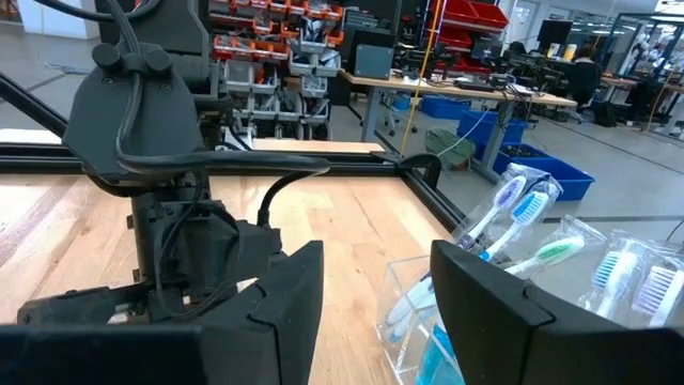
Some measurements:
At what distance from the camera does point (x=467, y=125) appear? Reply in plain English. Answer: From the viewpoint of this photo, point (x=467, y=125) is 3258 millimetres away.
Tell me the depth offset from point (x=21, y=245) to point (x=292, y=185). Reply in plain English. Answer: The distance from the camera to point (x=292, y=185) exceeds that to point (x=21, y=245) by 214 millimetres.
distance from camera to point (x=531, y=174)? Reply in plain English. Answer: Along the camera's viewing axis, point (x=531, y=174) is 276 millimetres out.
What distance separates point (x=456, y=163) from point (x=555, y=214)? Reply in plain English. Answer: distance from point (x=456, y=163) to point (x=555, y=214) is roughly 864 millimetres
Depth reading at point (x=456, y=163)? Reply in plain English. Answer: The camera sees point (x=456, y=163) at a depth of 3045 millimetres.
Depth reading at point (x=555, y=214)? Reply in plain English. Answer: Relative to the camera, point (x=555, y=214) sits at a depth of 2588 millimetres.
Report the depth value at point (x=57, y=270). Reply in plain English. Answer: Point (x=57, y=270) has a depth from the camera of 353 millimetres.
How far is point (x=531, y=174) away from point (x=467, y=125)? Reply in plain English. Answer: Taking depth into account, point (x=531, y=174) and point (x=467, y=125) are 3214 millimetres apart.
